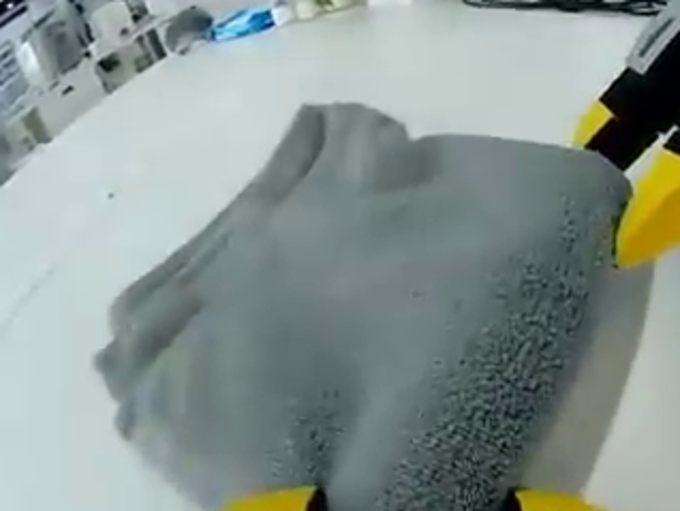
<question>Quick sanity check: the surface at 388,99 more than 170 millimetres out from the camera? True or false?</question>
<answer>true</answer>
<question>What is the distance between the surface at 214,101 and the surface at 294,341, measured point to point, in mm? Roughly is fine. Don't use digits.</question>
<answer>four hundred thirty-seven millimetres</answer>
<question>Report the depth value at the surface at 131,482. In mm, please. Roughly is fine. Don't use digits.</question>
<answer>one hundred seventy-three millimetres</answer>
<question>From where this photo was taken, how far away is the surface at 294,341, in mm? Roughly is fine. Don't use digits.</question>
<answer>one hundred sixty-eight millimetres</answer>
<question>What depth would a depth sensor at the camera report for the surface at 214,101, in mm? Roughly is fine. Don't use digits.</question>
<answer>five hundred twenty millimetres</answer>
